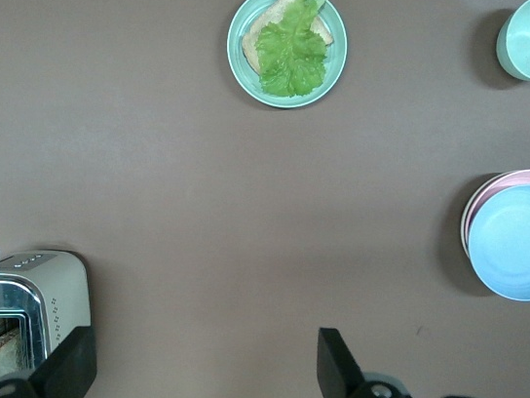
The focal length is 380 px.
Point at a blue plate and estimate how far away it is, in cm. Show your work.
Location: (260, 1)
Opposite edges: (233, 19), (340, 72)
Span in pixels = √((340 − 233)² + (72 − 19)²) = 119 px
Actual span ≈ 19.9 cm
Depth = focal length × actual span / span in pixels = 380 × 19.9 / 119 = 63.5 cm
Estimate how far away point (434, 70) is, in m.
0.65
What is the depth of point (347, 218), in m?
0.67
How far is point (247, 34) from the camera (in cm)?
62.0
